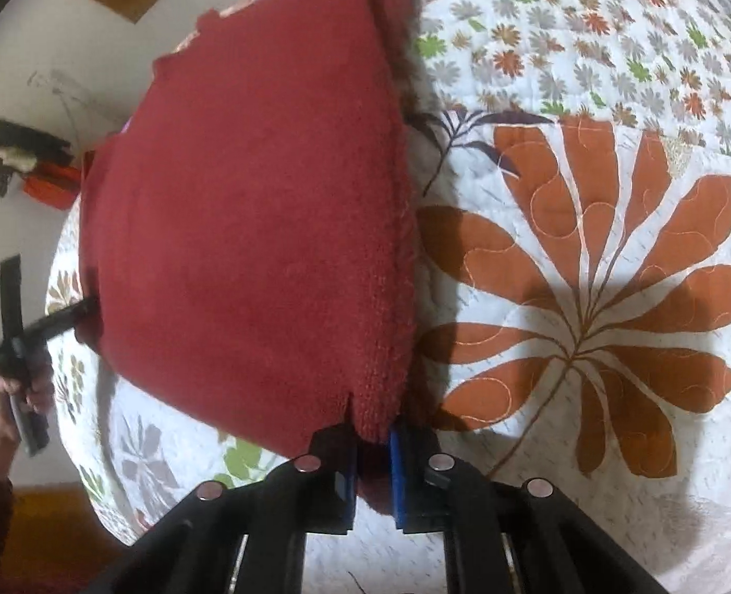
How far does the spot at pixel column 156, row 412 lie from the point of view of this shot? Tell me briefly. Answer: About 21.1 cm.
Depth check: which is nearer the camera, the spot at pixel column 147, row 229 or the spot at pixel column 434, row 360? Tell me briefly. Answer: The spot at pixel column 434, row 360, by the look of it.
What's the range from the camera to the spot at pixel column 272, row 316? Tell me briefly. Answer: Looks like 14.2 cm.
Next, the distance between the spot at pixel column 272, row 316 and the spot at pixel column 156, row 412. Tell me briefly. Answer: Roughly 17.1 cm in a straight line.
